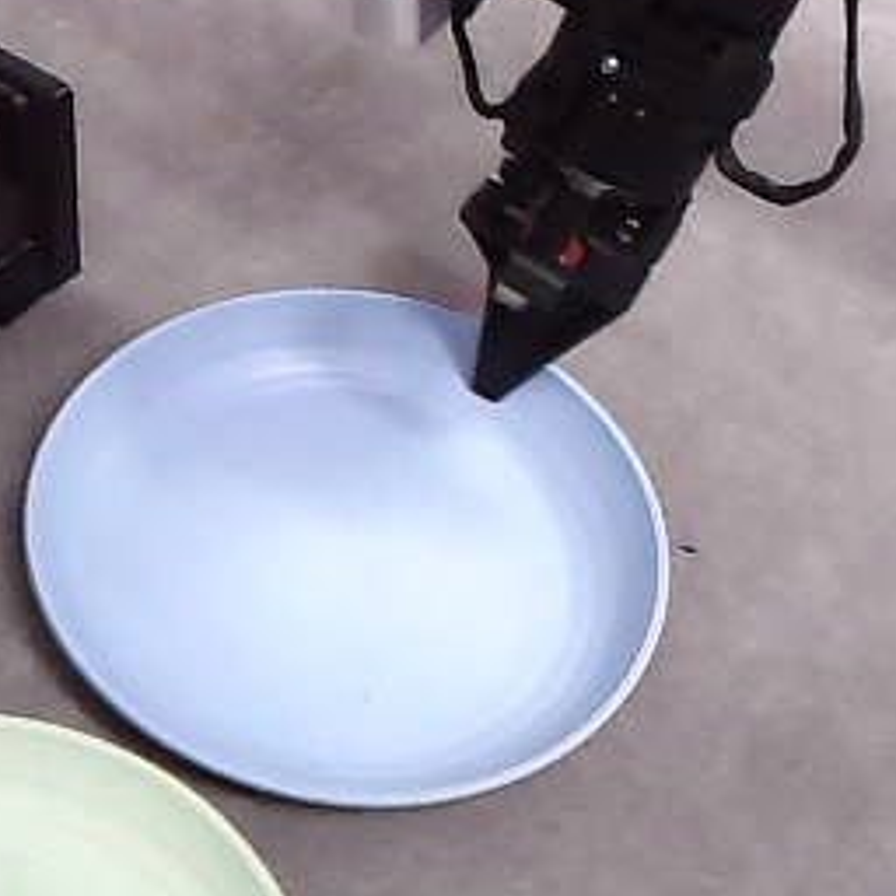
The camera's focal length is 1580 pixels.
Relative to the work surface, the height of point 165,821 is 2.4 cm.
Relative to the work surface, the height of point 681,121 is 13.9 cm.
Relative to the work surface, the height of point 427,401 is 0.0 cm.
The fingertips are 29.4 cm off the work surface.
